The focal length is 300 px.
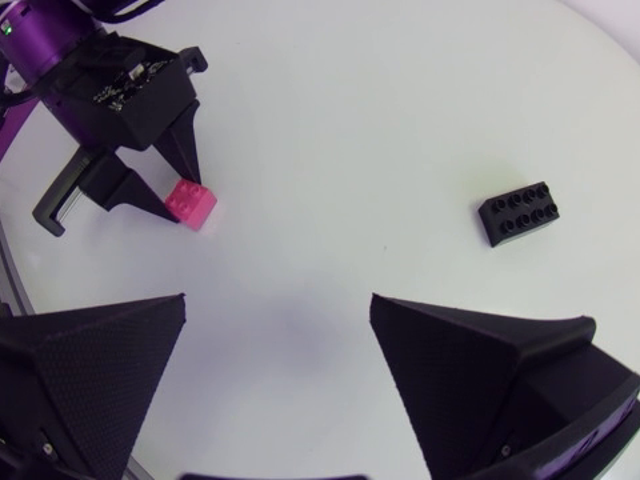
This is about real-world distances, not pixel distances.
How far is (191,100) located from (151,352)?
11.5 centimetres

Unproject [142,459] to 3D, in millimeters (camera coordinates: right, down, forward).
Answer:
(-143, 193, 176)

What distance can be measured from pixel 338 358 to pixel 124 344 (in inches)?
5.92

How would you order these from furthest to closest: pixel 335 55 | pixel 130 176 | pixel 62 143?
pixel 62 143 → pixel 335 55 → pixel 130 176

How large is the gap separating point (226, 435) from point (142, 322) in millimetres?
160

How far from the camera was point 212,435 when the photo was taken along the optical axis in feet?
0.59

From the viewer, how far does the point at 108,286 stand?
228mm

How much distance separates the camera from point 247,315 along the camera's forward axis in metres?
0.21

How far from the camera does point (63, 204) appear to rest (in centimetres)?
13.2

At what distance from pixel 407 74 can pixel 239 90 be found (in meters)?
0.17

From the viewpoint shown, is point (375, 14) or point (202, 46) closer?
point (375, 14)

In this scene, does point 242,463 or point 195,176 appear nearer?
point 242,463

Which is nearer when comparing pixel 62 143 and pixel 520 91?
pixel 520 91

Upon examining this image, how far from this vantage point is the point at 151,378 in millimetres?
79

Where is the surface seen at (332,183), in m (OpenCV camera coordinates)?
(0.010, -0.043, 0.229)

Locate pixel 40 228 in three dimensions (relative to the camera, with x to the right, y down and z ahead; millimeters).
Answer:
(-354, -9, 266)

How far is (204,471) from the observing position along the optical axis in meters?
0.17

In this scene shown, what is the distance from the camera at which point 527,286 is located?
0.19 m

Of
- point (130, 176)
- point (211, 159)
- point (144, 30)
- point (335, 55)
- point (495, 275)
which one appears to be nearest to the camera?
point (130, 176)

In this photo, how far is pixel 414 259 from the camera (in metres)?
0.20

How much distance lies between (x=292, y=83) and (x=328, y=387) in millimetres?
265

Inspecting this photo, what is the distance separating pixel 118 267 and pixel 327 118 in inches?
9.16

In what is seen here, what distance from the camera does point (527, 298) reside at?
0.18 meters
